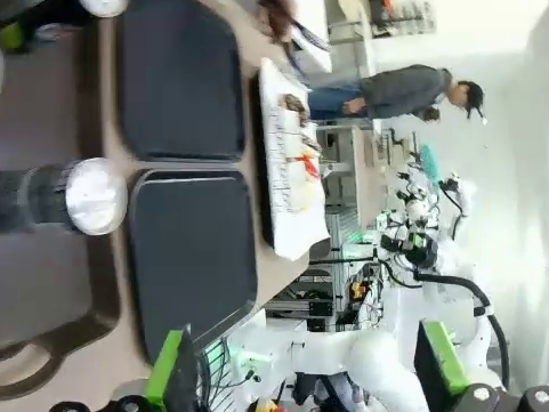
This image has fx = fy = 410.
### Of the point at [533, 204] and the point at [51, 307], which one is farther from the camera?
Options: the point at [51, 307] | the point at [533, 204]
the point at [533, 204]

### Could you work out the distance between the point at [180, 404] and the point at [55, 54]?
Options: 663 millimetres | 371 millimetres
371 millimetres

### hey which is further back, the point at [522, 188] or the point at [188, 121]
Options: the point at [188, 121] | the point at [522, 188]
the point at [522, 188]

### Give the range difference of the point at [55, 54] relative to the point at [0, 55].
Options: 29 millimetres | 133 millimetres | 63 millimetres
63 millimetres

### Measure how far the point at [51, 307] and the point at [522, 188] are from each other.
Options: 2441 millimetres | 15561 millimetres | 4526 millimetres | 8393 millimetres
4526 millimetres

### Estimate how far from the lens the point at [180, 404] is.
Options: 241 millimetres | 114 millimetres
114 millimetres

